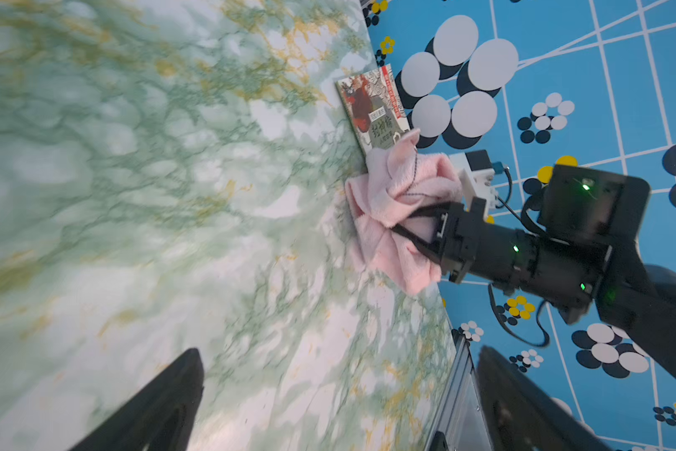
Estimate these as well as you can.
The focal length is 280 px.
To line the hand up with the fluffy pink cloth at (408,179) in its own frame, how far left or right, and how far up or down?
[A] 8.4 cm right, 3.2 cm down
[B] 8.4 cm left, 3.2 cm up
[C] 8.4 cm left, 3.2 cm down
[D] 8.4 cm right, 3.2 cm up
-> A
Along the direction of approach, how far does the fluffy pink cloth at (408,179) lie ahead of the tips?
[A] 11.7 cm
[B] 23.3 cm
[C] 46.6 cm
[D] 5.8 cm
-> B
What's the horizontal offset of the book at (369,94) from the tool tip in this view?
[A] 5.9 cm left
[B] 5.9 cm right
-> B
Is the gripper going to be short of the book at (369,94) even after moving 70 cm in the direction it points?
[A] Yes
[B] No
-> B
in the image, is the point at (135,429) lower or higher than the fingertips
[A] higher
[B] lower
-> B
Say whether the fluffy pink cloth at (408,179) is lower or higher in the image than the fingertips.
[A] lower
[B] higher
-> B
